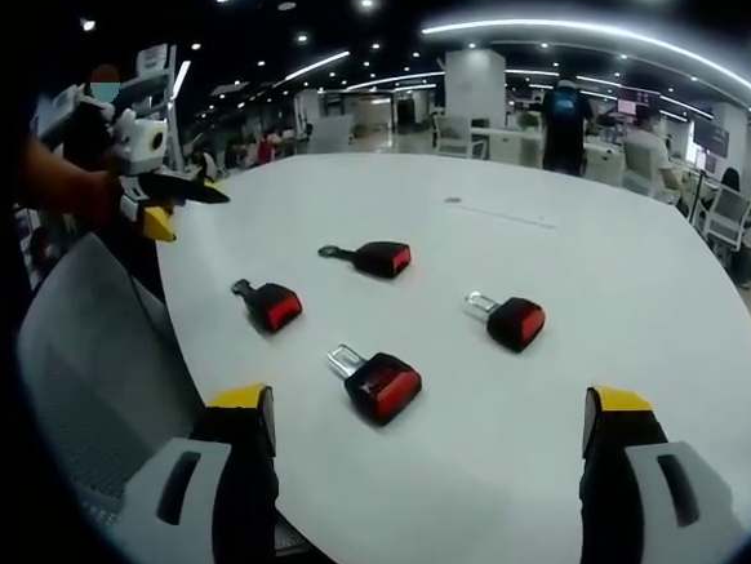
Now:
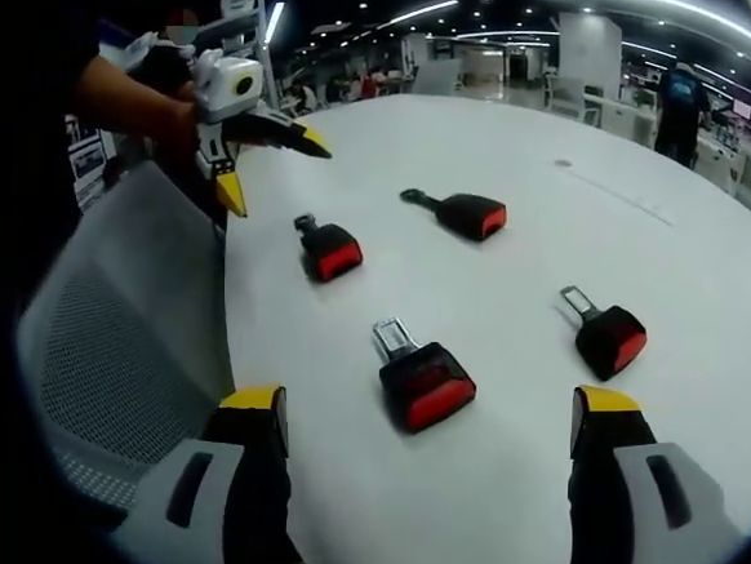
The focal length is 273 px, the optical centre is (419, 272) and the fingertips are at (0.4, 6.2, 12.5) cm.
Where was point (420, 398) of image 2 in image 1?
[383, 392]
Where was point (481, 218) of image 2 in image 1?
[391, 259]
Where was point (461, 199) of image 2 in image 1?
[371, 246]
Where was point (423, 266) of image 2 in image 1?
[352, 304]
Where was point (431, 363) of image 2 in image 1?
[383, 365]
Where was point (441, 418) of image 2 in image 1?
[401, 408]
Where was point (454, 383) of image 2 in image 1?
[406, 375]
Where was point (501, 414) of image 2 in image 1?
[445, 395]
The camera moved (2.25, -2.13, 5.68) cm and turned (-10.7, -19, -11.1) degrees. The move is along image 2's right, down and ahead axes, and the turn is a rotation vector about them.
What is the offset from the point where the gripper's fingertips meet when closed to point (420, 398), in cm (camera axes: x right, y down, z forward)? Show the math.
In image 1: (383, 392)
Lens distortion: small
Without the rotation = (383, 392) rotated by (10.7, 19, 11.1) degrees = (457, 335)
Parallax in y = 335 - 398 = -63 px
Pixels from centre = 335 - 272 = 63 px
Depth = (focal length * move down - pixels from centre * move ahead) / parallax = (273 * (-2.13) - 63 * 5.68) / (-63) = (-581.49 - 357.84) / (-63) = -939.33 / (-63) = 14.9 cm
Right of the camera ≈ 0.1 cm
Down from the camera ≈ 7.5 cm
From the fingertips = (right, down, depth) - fingertips = (0.1, 7.5, 14.9) - (0.4, 6.2, 12.5) = (-0.3, 1.3, 2.4) cm
Between the fingers? no
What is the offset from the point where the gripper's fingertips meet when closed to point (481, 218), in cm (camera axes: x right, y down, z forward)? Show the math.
In image 1: (391, 259)
Lens distortion: too large to triangulate
Depth ≈ 27.6 cm
Right of the camera ≈ 6.5 cm
Down from the camera ≈ -5.6 cm
From the fingertips = (right, down, depth) - fingertips = (6.5, -5.6, 27.6) - (0.4, 6.2, 12.5) = (6.1, -11.8, 15.1) cm
Between the fingers? no
